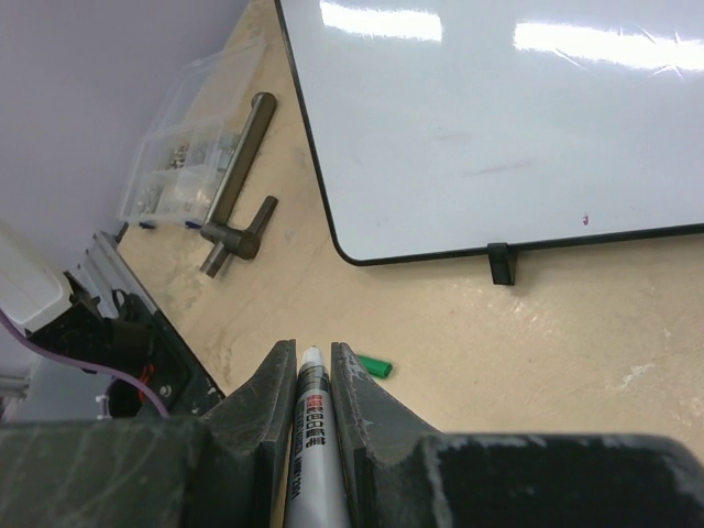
Comparing how far the point at [48, 128] and the point at [625, 322] are from the camera, the nearer is the point at [625, 322].
The point at [145, 163] is at a depth of 69cm.
From where the picture was taken, the point at [386, 187] is about 38cm away.
Looking through the camera, the point at [638, 179] is about 29cm away.
